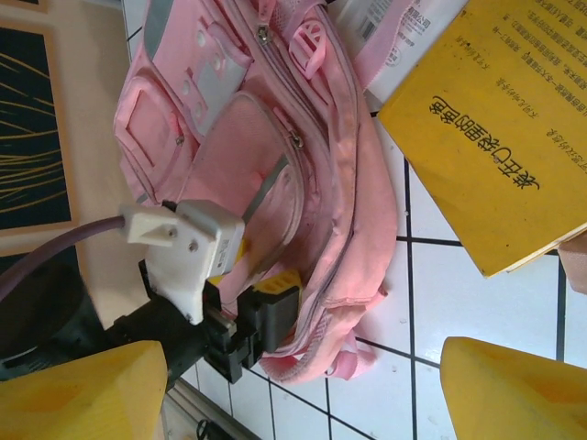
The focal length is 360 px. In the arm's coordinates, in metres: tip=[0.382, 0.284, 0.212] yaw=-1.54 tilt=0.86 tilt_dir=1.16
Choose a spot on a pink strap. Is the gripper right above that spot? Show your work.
Pink strap: pixel (370, 61)
Where the gripper would land: (509, 254)
Error right in the picture ≈ -0.106 m
Error up in the picture ≈ 0.131 m
Picture right, in the arm's axes = (cos(yaw), sin(yaw)) = (cos(-1.54), sin(-1.54)) = (0.031, -1.000)
Picture up, in the arm's axes = (-sin(yaw), cos(yaw)) = (1.000, 0.031)
Move = error right · picture right + error up · picture up = -0.106 · (0.031, -1.000) + 0.131 · (1.000, 0.031) = (0.128, 0.110) m
Target = tip + move = (0.382, 0.284) + (0.128, 0.110) = (0.510, 0.394) m
Length of the move = √(0.128² + 0.110²) = 0.169 m
Lined up (within 0.02 m)? 0.169 ≥ 0.02, so no
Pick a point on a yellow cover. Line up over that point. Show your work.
Yellow cover: pixel (486, 119)
Where the gripper would land: (509, 254)
Error right in the picture ≈ -0.018 m
Error up in the picture ≈ 0.078 m
Picture right, in the arm's axes = (cos(yaw), sin(yaw)) = (cos(-1.54), sin(-1.54)) = (0.031, -1.000)
Picture up, in the arm's axes = (-sin(yaw), cos(yaw)) = (1.000, 0.031)
Move = error right · picture right + error up · picture up = -0.018 · (0.031, -1.000) + 0.078 · (1.000, 0.031) = (0.077, 0.020) m
Target = tip + move = (0.382, 0.284) + (0.077, 0.020) = (0.459, 0.304) m
Length of the move = √(0.077² + 0.020²) = 0.080 m
Already lined up (within 0.02 m)? 0.080 ≥ 0.02, so no
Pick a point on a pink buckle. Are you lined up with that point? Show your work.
Pink buckle: pixel (308, 41)
Where the gripper would land: (509, 254)
Error right in the picture ≈ -0.140 m
Error up in the picture ≈ 0.149 m
Picture right, in the arm's axes = (cos(yaw), sin(yaw)) = (cos(-1.54), sin(-1.54)) = (0.031, -1.000)
Picture up, in the arm's axes = (-sin(yaw), cos(yaw)) = (1.000, 0.031)
Move = error right · picture right + error up · picture up = -0.140 · (0.031, -1.000) + 0.149 · (1.000, 0.031) = (0.145, 0.145) m
Target = tip + move = (0.382, 0.284) + (0.145, 0.145) = (0.527, 0.429) m
Length of the move = √(0.145² + 0.145²) = 0.205 m
Lined up (within 0.02 m)? 0.205 ≥ 0.02, so no
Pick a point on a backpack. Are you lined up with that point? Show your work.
Backpack: pixel (243, 115)
Where the gripper would land: (509, 254)
Error right in the picture ≈ -0.195 m
Error up in the picture ≈ 0.099 m
Picture right, in the arm's axes = (cos(yaw), sin(yaw)) = (cos(-1.54), sin(-1.54)) = (0.031, -1.000)
Picture up, in the arm's axes = (-sin(yaw), cos(yaw)) = (1.000, 0.031)
Move = error right · picture right + error up · picture up = -0.195 · (0.031, -1.000) + 0.099 · (1.000, 0.031) = (0.093, 0.198) m
Target = tip + move = (0.382, 0.284) + (0.093, 0.198) = (0.475, 0.482) m
Length of the move = √(0.093² + 0.198²) = 0.219 m
Lined up (within 0.02 m)? 0.219 ≥ 0.02, so no
